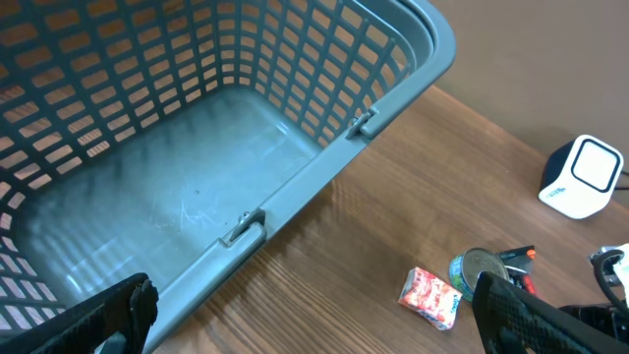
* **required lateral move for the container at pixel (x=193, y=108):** left
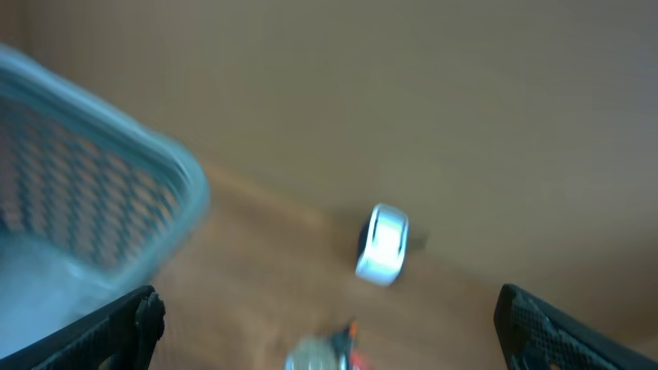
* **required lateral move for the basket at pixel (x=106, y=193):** left
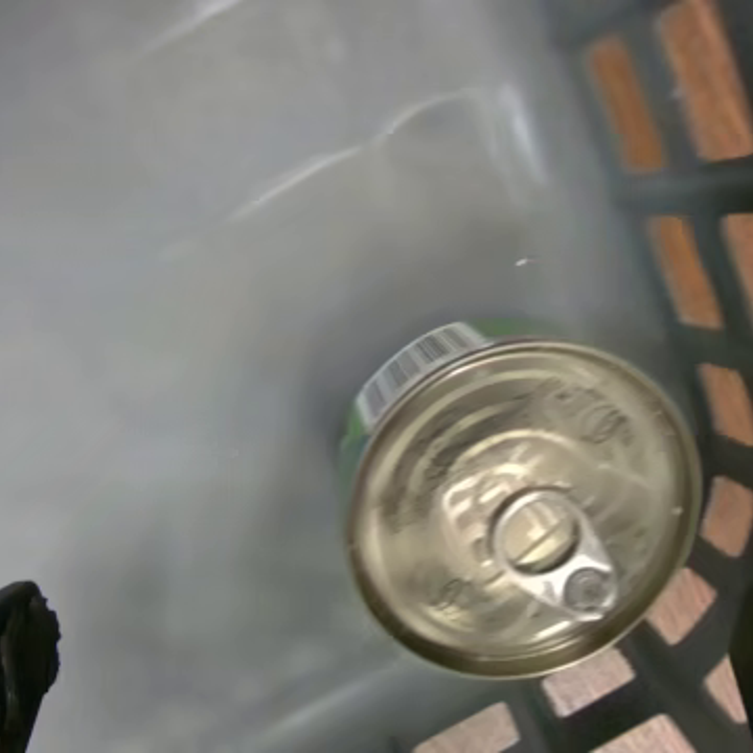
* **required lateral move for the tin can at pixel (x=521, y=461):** right
